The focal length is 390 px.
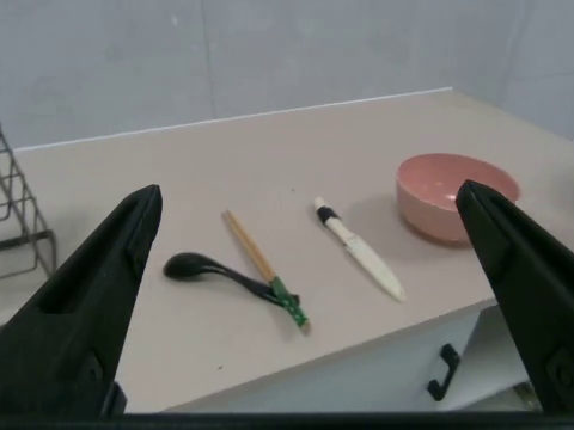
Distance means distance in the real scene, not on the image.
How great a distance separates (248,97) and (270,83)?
57mm

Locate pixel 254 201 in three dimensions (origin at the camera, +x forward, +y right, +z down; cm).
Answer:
(58.3, -5.0, -2.0)

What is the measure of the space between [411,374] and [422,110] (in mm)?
615

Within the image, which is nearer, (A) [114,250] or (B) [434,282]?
(A) [114,250]

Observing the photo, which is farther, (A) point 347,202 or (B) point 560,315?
(A) point 347,202

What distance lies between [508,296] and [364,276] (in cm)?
35.7

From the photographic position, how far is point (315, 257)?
479 millimetres

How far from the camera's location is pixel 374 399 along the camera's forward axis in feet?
1.594

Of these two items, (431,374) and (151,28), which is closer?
(431,374)

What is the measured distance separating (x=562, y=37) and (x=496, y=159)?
0.657 metres

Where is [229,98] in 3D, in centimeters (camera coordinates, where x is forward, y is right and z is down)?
(81.7, -12.2, -24.3)

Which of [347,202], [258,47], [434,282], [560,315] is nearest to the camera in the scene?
[560,315]

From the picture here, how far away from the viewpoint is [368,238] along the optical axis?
1.676 ft

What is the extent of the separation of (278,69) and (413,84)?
0.366 metres

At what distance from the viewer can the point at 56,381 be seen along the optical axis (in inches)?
2.59

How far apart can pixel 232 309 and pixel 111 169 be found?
1.330ft

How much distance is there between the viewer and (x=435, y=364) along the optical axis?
503 mm

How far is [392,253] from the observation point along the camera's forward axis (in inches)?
19.04

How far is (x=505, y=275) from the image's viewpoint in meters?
0.100

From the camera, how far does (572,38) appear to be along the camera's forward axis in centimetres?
108.9

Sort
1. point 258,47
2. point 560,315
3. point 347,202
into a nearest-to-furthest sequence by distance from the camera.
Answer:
point 560,315, point 347,202, point 258,47

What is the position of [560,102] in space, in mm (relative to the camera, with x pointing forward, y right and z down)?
(1238, 866, -359)

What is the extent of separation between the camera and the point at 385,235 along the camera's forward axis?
513 mm
